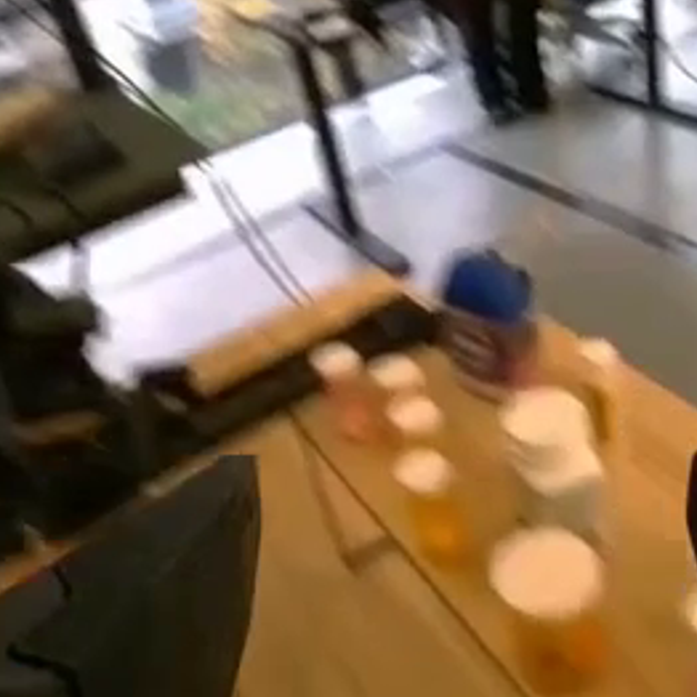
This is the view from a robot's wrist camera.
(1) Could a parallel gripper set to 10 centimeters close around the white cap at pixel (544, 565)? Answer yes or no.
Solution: Yes
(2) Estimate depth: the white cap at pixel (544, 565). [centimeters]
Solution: Approx. 37.1 centimeters
